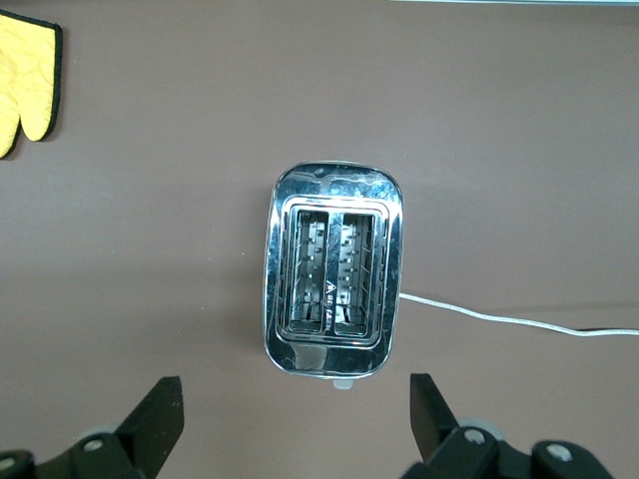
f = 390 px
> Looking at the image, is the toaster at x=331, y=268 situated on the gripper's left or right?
Right.
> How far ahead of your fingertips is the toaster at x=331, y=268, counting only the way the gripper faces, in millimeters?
279 mm.
